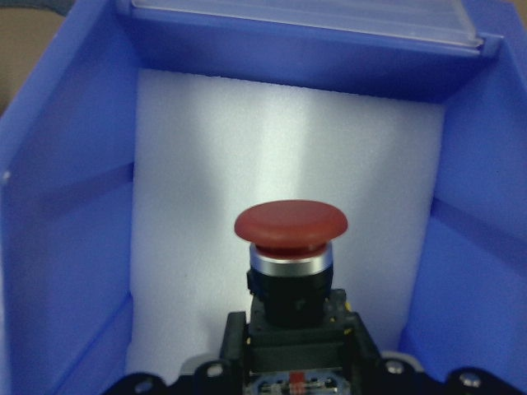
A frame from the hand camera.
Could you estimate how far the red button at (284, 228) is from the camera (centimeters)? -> 12.9 centimeters
